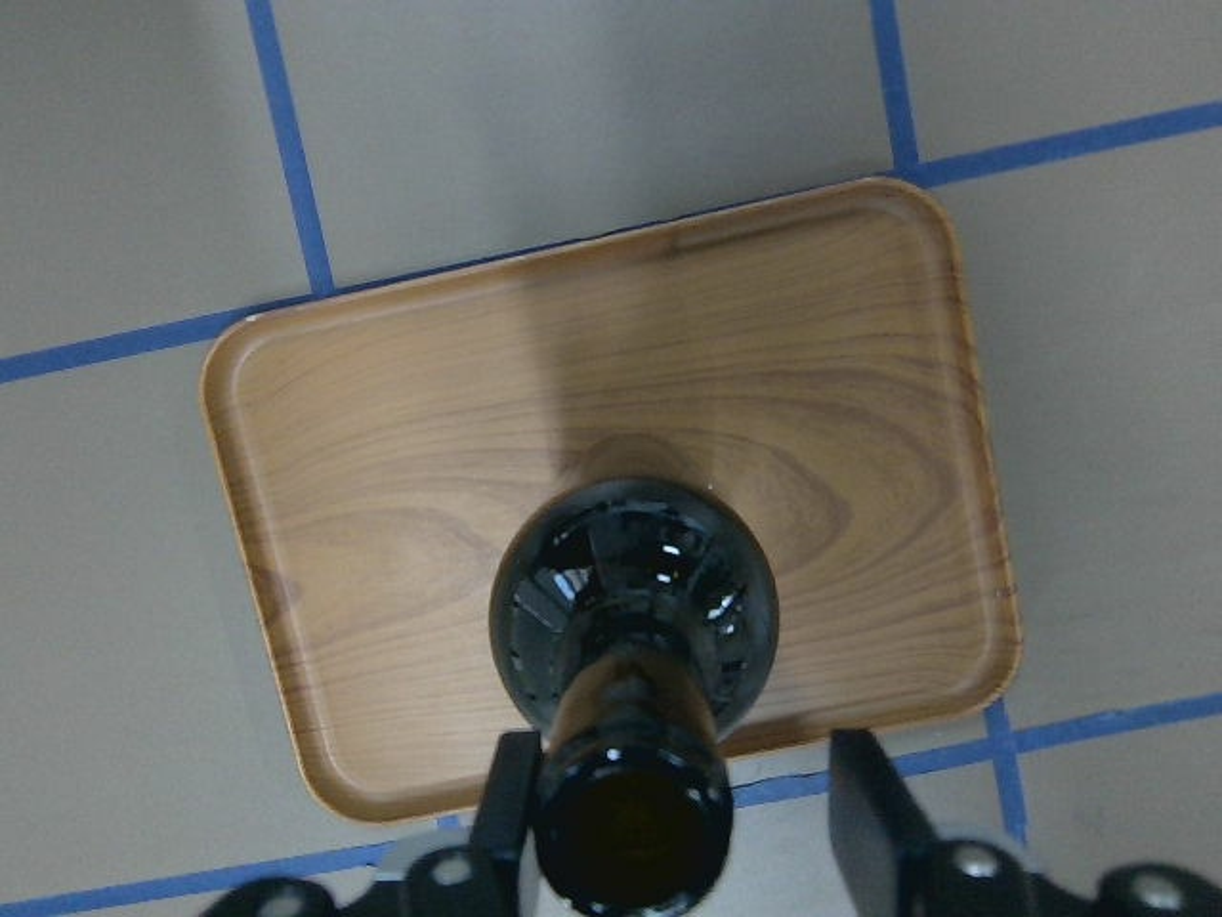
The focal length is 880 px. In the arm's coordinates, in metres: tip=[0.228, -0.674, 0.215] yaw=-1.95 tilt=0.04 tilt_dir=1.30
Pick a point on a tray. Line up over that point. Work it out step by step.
Tray: pixel (783, 339)
Spot straight below the gripper: (684, 778)
Gap right in the picture ≈ 0.048 m
Gap up in the picture ≈ 0.084 m
Picture right, in the arm's axes = (cos(yaw), sin(yaw)) = (cos(-1.95), sin(-1.95)) = (-0.370, -0.929)
Picture up, in the arm's axes = (-sin(yaw), cos(yaw)) = (0.929, -0.370)
Move = gap right · picture right + gap up · picture up = 0.048 · (-0.370, -0.929) + 0.084 · (0.929, -0.370) = (0.060, -0.076) m
Goal = tip + move = (0.228, -0.674) + (0.060, -0.076) = (0.288, -0.750) m
Length of the move = √(0.060² + (-0.076)²) = 0.097 m
Lined up before moving (within 0.02 m)? 0.097 ≥ 0.02, so no
